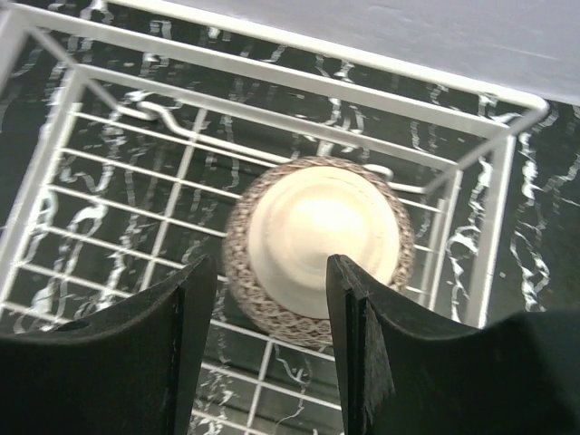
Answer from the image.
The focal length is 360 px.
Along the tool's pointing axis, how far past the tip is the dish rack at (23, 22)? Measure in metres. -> 0.118 meters
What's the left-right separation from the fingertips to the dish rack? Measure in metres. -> 0.130 meters to the left
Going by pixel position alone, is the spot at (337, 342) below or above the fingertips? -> below
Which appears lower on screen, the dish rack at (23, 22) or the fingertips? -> the fingertips
